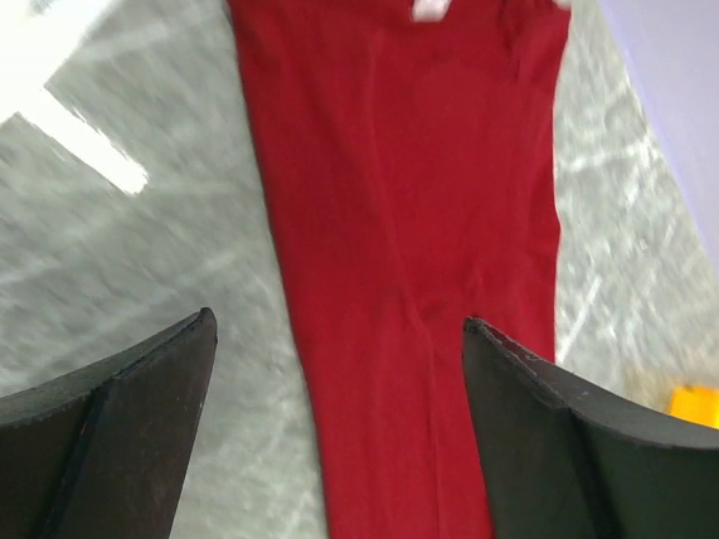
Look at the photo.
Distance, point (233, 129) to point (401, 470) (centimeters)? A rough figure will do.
approx. 28 centimeters
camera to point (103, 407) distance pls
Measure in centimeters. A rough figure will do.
approx. 8 centimeters
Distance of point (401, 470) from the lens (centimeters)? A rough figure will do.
approx. 39 centimeters
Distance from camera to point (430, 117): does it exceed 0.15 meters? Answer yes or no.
yes
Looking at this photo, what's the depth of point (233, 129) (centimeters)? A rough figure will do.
approx. 29 centimeters
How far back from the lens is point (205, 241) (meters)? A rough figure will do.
approx. 0.29 meters
